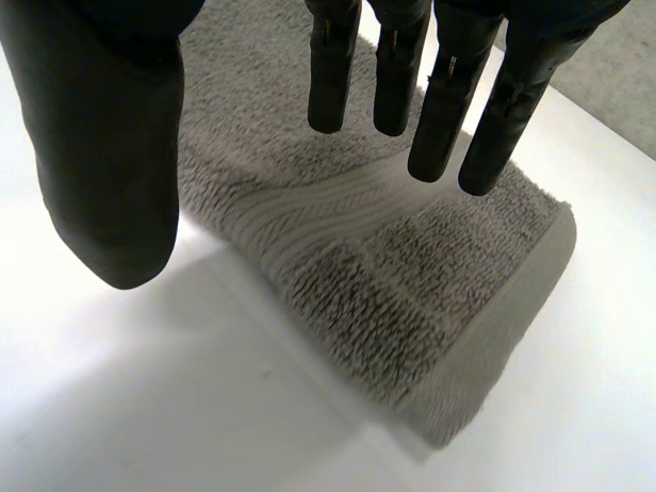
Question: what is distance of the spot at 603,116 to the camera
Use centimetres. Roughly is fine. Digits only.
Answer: 51

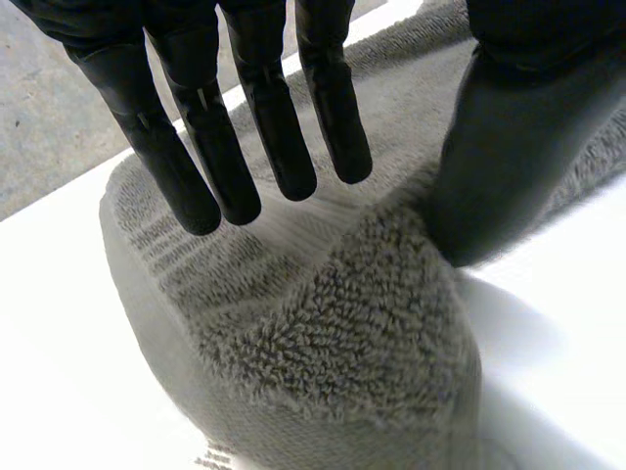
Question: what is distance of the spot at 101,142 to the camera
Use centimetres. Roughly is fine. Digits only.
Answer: 59

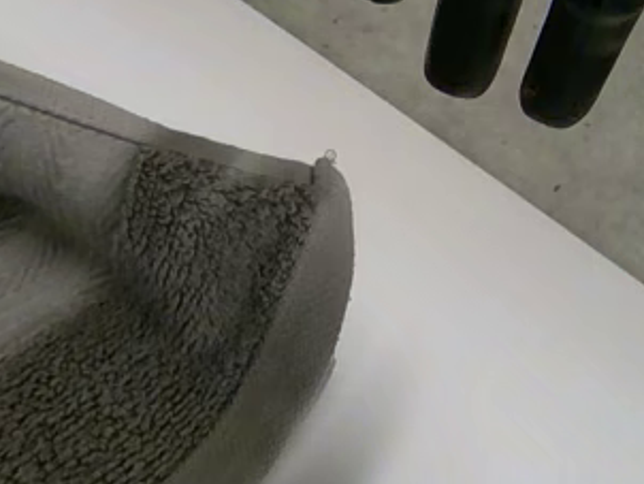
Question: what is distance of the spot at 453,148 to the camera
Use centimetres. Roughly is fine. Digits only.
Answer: 60

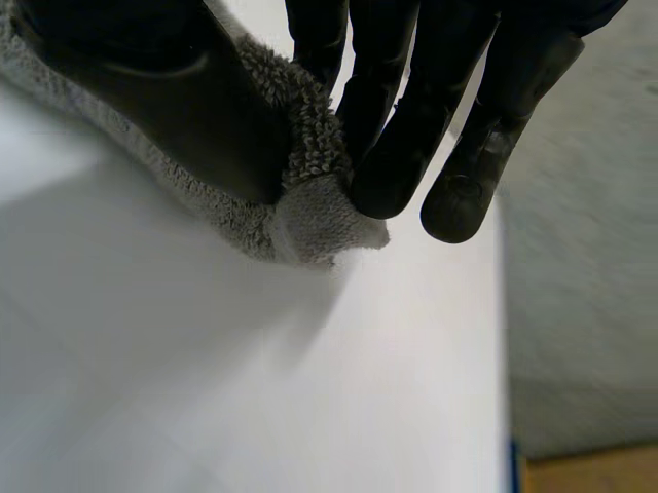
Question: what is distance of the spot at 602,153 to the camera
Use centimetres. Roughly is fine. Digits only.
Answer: 52

